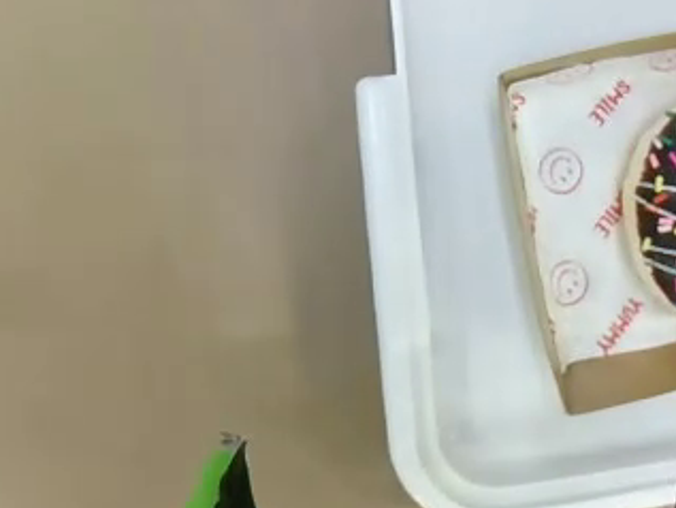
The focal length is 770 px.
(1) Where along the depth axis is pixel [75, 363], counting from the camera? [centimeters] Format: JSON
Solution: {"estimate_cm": 31.4}
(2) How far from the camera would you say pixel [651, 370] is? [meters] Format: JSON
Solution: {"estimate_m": 0.286}
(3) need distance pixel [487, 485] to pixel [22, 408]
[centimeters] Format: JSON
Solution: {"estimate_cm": 20.1}
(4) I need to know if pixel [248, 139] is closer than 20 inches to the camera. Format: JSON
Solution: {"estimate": true}
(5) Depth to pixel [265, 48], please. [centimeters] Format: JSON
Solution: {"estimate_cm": 29.5}
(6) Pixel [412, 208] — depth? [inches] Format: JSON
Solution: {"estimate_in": 10.9}
